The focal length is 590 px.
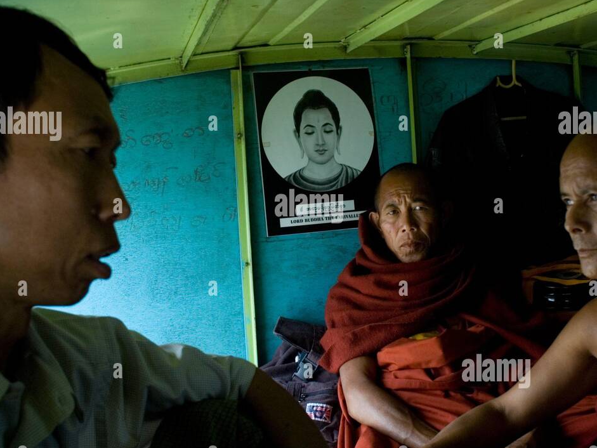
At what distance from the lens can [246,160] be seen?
3.70 metres

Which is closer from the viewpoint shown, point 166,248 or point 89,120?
point 89,120

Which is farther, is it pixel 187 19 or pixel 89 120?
pixel 187 19

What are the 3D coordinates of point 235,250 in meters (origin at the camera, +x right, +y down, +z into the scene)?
(-0.39, 0.16, 3.71)

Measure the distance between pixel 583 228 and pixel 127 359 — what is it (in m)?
1.32

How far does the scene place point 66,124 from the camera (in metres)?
0.98

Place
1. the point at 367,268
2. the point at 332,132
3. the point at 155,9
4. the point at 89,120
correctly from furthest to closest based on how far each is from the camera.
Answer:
the point at 332,132 > the point at 367,268 > the point at 155,9 > the point at 89,120

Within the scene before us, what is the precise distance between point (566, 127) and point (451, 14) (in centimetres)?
123

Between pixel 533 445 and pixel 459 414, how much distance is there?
340 mm

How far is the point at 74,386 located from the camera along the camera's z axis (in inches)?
42.7

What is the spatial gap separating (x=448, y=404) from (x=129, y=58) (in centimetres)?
248

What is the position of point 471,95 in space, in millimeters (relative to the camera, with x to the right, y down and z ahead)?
(1144, -851, 3936)

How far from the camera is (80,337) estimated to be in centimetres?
117

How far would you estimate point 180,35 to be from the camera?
3055mm

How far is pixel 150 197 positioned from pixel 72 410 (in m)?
2.66

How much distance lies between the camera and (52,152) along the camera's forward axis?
3.12ft

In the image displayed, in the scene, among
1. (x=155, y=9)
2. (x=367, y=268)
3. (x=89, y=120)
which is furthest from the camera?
(x=367, y=268)

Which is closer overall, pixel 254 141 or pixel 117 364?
pixel 117 364

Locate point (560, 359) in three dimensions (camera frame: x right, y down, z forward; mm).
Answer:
(817, 422, 1830)

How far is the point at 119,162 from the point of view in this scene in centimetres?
352

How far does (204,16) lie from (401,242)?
1.50m

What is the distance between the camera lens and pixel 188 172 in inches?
143

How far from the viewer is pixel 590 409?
2.03m
